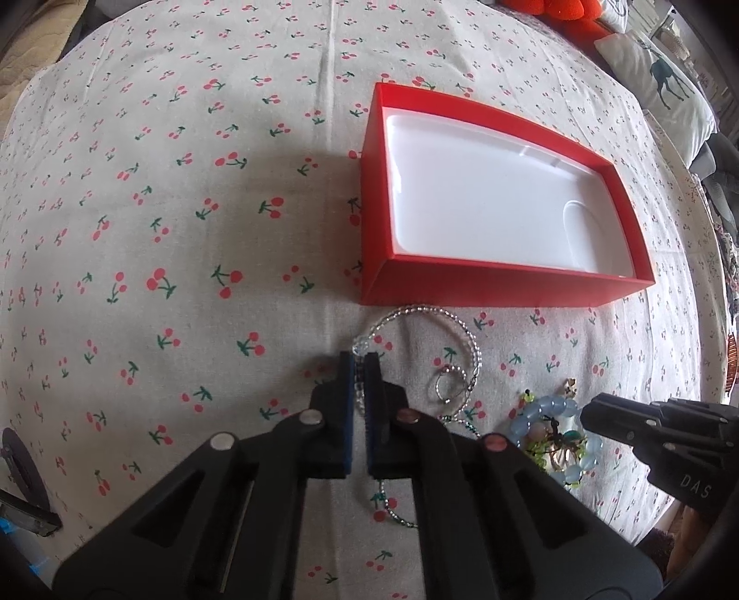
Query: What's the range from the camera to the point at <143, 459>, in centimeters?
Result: Depth: 9.1cm.
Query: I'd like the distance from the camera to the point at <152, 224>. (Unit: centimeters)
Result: The camera is 12.0cm from the point at <152, 224>.
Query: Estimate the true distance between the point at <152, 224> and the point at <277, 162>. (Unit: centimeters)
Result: Straight line: 7.7cm.
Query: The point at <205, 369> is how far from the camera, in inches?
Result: 4.2in, roughly.
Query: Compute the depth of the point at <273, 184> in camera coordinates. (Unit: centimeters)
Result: That's 13.6cm.
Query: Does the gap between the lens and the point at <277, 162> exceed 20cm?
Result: no
